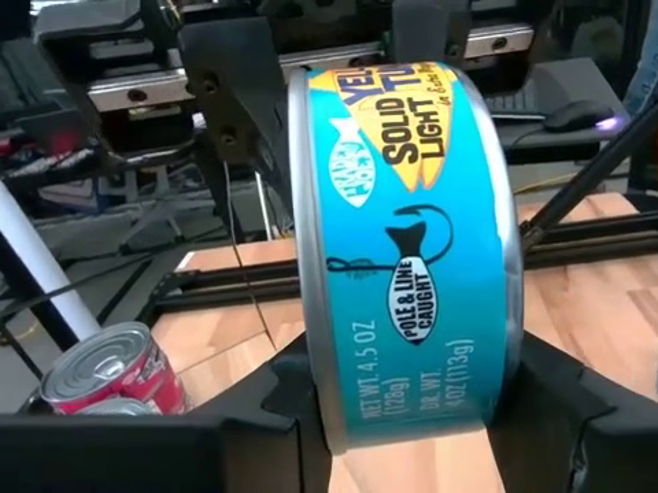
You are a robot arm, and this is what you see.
Input: Of the spot at pixel (39, 159) and the spot at pixel (481, 463), which has the smaller depth? Answer in JSON.
Output: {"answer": "spot at pixel (481, 463)"}
Input: Where along the depth axis is the spot at pixel (366, 282), counting from the camera (inches)? Answer in JSON.
Output: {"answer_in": 2.7}
Input: Which one is less deep in the scene, the spot at pixel (451, 41) or the spot at pixel (576, 230)? Answer in JSON.
Output: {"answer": "spot at pixel (451, 41)"}
Input: Can you tell how far the spot at pixel (111, 252) is from the camera (inches)? Answer in JSON.
Output: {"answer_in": 121.0}
Input: Based on this photo, what's the distance between the spot at pixel (481, 463) and the spot at pixel (366, 282) (inches)? Answer in JSON.
Output: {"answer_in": 14.1}
Input: From this vantage point, how far off is the spot at pixel (26, 45) (inches)? Answer in JSON.
Output: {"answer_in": 143.2}
Input: So how far is the spot at pixel (111, 252) from the spot at pixel (451, 41) (inches)? Answer in JSON.
Output: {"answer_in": 128.9}
